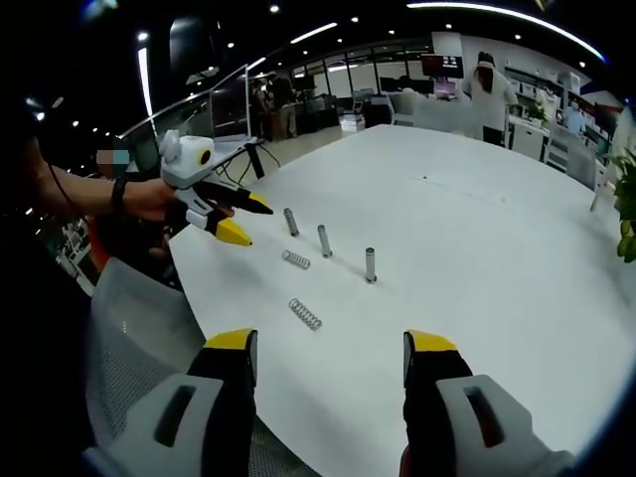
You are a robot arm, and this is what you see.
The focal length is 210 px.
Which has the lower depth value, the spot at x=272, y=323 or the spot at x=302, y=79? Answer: The spot at x=272, y=323
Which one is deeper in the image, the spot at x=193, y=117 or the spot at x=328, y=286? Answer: The spot at x=193, y=117
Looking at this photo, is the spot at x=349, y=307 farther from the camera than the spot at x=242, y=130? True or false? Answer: False
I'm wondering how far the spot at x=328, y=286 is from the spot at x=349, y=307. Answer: ~4.7 cm
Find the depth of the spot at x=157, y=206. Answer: ~23.7 cm
